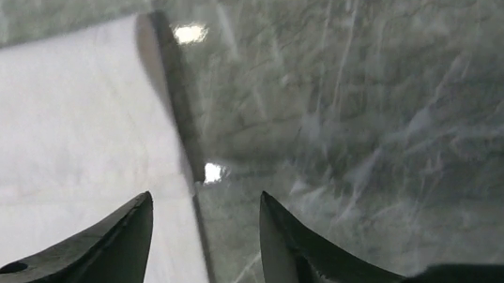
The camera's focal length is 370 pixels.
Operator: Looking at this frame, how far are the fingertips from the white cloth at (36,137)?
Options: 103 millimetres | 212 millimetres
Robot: 103 millimetres
